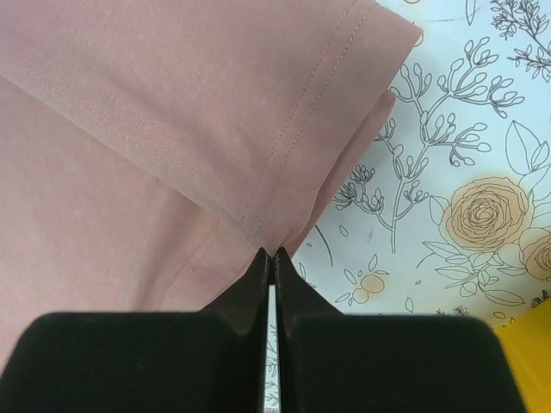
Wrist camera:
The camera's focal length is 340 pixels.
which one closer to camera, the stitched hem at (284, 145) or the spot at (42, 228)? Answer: The stitched hem at (284, 145).
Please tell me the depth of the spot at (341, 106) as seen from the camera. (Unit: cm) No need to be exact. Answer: 15 centimetres.
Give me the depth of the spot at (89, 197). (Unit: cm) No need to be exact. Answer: 19 centimetres.
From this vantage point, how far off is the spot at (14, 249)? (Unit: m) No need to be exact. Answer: 0.21 metres.
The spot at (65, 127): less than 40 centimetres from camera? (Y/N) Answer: Y.
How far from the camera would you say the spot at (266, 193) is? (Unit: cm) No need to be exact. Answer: 16 centimetres.
